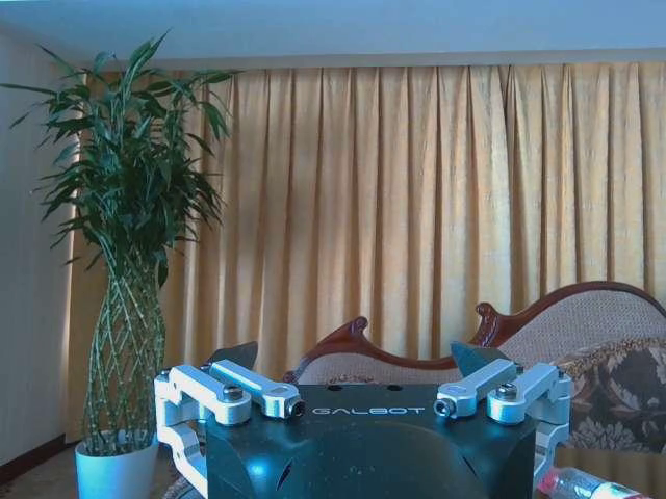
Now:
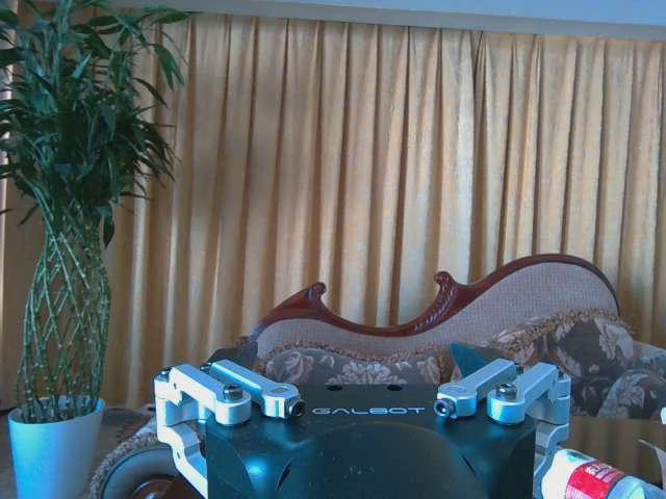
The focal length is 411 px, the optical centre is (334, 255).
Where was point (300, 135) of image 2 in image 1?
[337, 175]
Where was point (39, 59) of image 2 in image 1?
[106, 124]
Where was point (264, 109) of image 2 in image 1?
[303, 153]
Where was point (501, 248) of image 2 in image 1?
[543, 277]
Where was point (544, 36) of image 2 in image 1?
[574, 65]
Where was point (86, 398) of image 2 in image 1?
[144, 433]
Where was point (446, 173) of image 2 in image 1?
[483, 203]
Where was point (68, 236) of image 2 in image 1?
[128, 279]
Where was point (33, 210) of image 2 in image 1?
[98, 257]
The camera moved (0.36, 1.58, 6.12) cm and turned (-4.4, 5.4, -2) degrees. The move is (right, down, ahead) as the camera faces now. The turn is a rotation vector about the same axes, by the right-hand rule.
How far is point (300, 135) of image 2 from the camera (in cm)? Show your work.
Same point in image 1: (337, 175)
Lens distortion: small
Corrected for the turn = (337, 175) rotated by (4.4, -5.4, 2) degrees = (301, 141)
Shift in y = 141 − 135 = 6 px, too small to triangulate
Depth ≈ 234.0 cm
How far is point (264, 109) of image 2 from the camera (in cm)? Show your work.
Same point in image 1: (303, 153)
Lens distortion: small
Corrected for the turn = (303, 153) rotated by (4.4, -5.4, 2) degrees = (267, 116)
Shift in y = 116 − 109 = 7 px, too small to triangulate
Depth ≈ 233.2 cm
